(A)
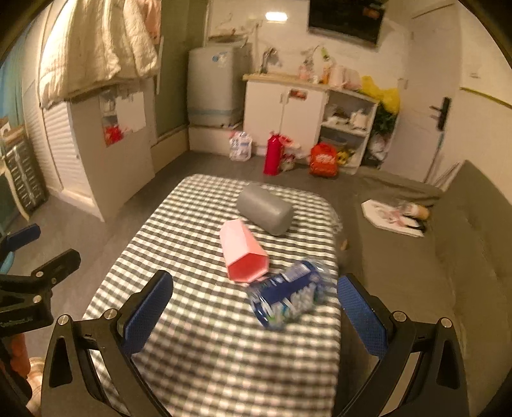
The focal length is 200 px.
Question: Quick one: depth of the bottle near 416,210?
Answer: 30.8 inches

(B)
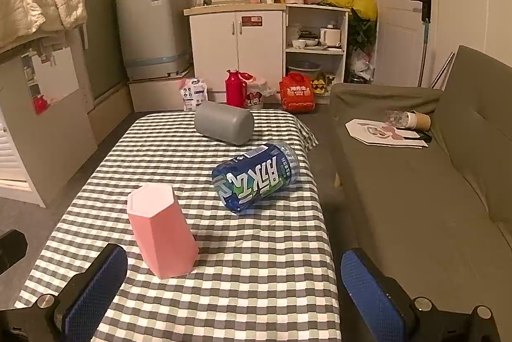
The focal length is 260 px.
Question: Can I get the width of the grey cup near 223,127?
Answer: 2.7 inches

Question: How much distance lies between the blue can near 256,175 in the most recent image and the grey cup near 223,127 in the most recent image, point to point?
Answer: 6.9 inches

